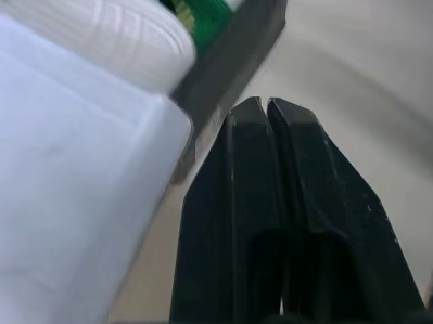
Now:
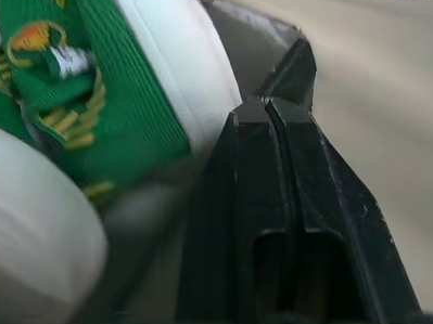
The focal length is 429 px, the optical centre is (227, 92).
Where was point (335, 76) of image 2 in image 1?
out of view
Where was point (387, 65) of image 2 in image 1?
out of view
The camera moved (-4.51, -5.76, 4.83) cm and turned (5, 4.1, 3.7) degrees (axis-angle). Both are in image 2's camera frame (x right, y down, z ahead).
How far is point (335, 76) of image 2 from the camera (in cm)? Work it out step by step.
Same point in image 1: out of view, so can't triangulate
Depth ≈ 26.7 cm
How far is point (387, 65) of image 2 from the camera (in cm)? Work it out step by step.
Same point in image 1: out of view, so can't triangulate
Depth ≈ 27.8 cm
